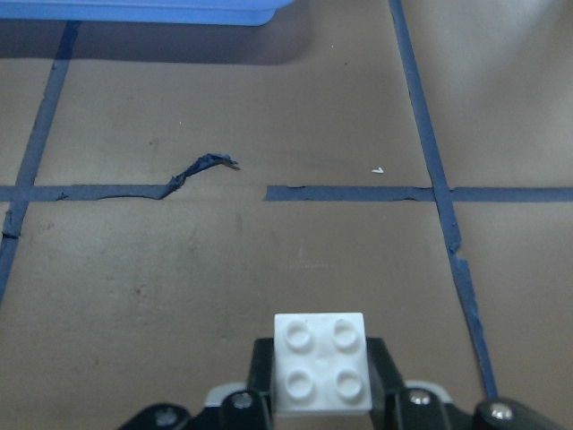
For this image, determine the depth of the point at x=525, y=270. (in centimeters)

22.7 centimeters

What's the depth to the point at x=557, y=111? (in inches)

11.2 inches

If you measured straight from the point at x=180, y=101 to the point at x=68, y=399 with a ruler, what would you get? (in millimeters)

178 millimeters

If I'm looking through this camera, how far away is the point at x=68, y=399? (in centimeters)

18.4 centimeters

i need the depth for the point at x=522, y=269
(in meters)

0.227 meters

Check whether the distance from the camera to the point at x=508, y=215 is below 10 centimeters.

no

